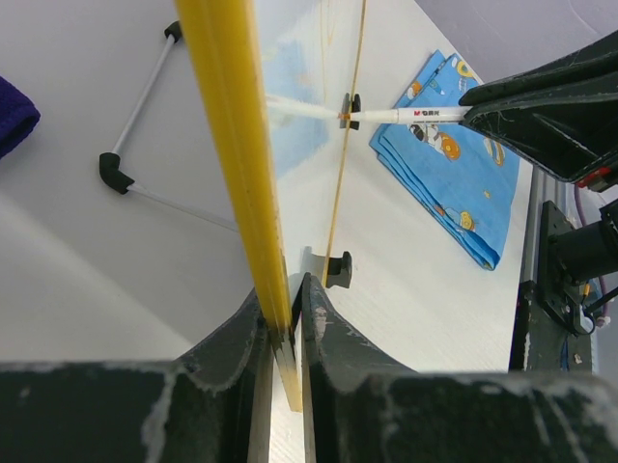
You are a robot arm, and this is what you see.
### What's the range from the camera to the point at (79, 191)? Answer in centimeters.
It's 22 centimeters away.

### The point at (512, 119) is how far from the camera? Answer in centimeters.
25 centimeters or so.

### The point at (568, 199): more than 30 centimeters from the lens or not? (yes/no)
yes

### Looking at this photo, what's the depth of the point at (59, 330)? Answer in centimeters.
Its depth is about 19 centimeters.

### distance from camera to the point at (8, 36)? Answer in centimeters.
Roughly 23 centimeters.

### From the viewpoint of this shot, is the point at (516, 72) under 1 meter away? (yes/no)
yes

